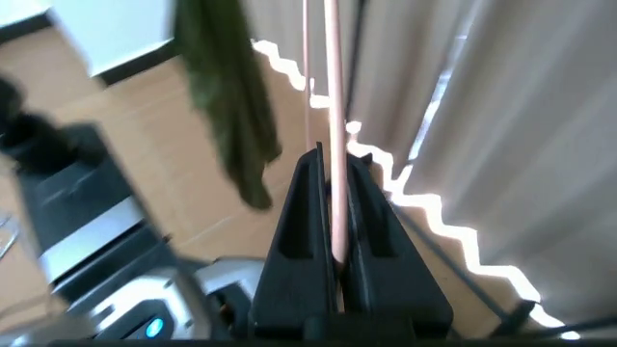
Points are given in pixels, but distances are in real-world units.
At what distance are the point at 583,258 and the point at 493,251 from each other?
0.25 m

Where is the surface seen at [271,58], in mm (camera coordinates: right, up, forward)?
(-211, 685, 1794)

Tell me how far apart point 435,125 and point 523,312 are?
2.222 feet

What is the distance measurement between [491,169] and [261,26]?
1382mm

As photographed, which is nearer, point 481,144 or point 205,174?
point 481,144

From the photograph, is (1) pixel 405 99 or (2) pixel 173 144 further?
(2) pixel 173 144

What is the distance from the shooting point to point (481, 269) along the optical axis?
109.1cm

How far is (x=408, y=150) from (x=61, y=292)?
39.40 inches

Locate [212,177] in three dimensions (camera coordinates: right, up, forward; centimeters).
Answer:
(-43.4, -0.4, 142.2)

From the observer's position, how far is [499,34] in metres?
0.64

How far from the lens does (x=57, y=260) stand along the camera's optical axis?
425 mm

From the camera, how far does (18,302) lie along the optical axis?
1171mm

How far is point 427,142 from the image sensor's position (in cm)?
98.3

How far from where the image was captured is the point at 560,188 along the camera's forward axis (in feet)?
2.31

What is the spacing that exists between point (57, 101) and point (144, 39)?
2.132 ft

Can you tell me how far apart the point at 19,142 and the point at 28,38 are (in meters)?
2.64

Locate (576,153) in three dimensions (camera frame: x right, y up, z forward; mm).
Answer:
(561, 50, 644)

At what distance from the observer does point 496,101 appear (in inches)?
28.89

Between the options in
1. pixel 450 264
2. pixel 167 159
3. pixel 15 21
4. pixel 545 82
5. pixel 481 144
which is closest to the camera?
pixel 545 82

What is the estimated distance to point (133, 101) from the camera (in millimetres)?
1758

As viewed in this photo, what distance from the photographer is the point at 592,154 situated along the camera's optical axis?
24.31 inches

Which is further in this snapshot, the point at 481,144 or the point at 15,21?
the point at 15,21

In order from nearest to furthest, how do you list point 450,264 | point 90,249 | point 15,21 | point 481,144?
point 90,249 < point 481,144 < point 450,264 < point 15,21
